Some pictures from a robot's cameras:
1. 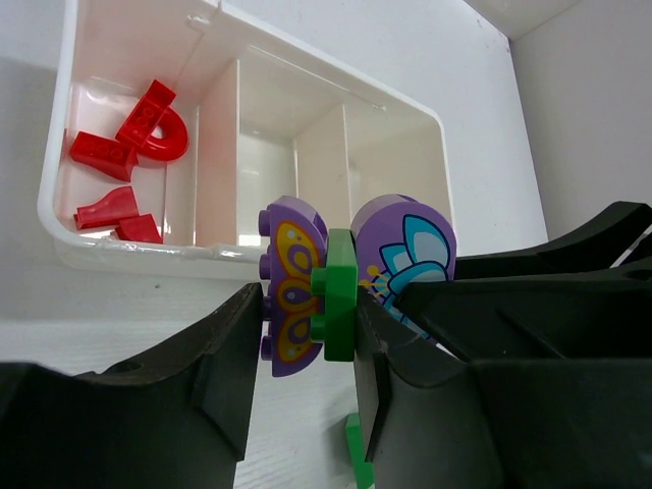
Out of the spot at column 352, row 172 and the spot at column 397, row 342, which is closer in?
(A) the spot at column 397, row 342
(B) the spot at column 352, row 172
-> (A) the spot at column 397, row 342
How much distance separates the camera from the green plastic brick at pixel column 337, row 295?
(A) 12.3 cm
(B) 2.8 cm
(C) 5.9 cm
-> (A) 12.3 cm
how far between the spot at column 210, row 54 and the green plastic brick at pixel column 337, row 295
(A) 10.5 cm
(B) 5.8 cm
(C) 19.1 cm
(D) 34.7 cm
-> (C) 19.1 cm
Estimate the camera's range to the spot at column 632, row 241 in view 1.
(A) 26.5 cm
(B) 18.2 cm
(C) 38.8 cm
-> (B) 18.2 cm
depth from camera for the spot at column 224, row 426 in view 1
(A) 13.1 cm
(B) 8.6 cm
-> (B) 8.6 cm
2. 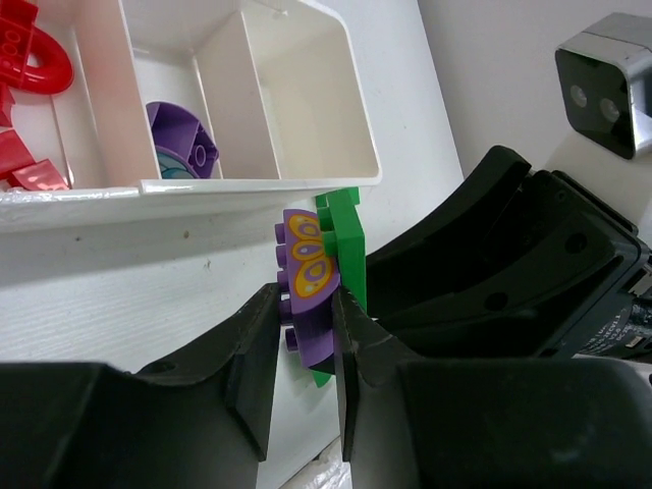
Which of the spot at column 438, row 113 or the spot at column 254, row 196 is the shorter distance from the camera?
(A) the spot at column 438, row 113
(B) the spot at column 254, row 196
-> (B) the spot at column 254, row 196
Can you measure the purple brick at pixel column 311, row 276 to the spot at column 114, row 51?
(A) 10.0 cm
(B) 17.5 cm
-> (B) 17.5 cm
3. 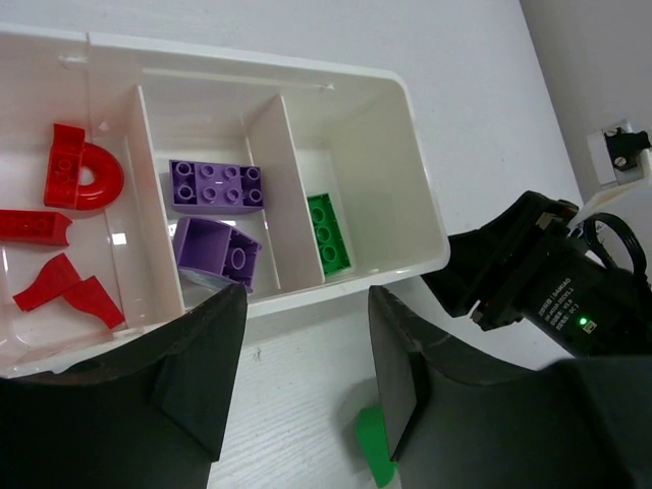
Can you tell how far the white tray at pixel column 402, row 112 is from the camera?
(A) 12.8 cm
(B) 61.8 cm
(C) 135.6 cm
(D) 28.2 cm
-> (D) 28.2 cm
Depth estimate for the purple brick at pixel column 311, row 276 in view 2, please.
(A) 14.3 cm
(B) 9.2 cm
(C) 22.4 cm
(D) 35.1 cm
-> (A) 14.3 cm
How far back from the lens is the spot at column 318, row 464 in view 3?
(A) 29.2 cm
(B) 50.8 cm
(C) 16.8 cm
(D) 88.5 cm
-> (A) 29.2 cm
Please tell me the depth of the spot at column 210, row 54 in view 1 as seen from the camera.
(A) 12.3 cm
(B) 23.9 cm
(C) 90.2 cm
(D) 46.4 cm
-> (B) 23.9 cm
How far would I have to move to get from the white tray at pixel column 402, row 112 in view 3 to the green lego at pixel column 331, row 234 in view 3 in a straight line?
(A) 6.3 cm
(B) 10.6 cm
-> (B) 10.6 cm
